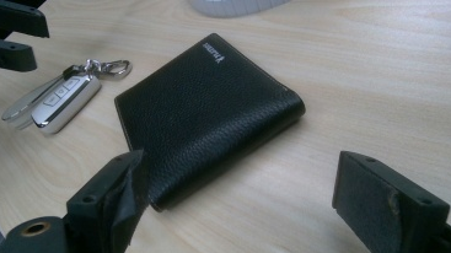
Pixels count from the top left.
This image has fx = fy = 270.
> Say the depth of the fob at (70, 95). I need it in m.
Somewhere near 0.237 meters.
> Before I go further, how long is the fob at (70, 95) in m?
Best guess, 0.063 meters.
> distance camera the black wallet
I need it in m.
It's 0.164 meters away.
